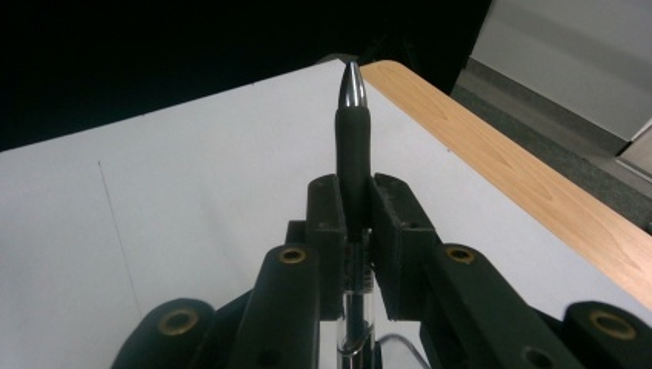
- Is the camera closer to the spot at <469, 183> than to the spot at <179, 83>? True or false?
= True
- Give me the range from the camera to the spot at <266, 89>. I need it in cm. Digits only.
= 39
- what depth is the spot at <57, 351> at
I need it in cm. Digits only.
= 20
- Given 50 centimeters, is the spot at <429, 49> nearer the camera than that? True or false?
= False
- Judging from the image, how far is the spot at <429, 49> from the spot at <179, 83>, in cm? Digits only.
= 97
